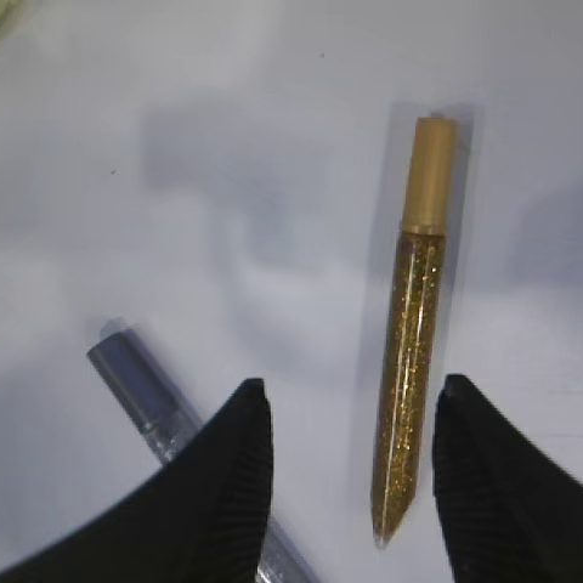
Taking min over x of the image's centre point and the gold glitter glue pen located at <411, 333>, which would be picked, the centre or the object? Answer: The centre.
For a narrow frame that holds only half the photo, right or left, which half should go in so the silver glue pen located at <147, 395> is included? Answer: Left.
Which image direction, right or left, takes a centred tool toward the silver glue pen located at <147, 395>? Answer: Left.
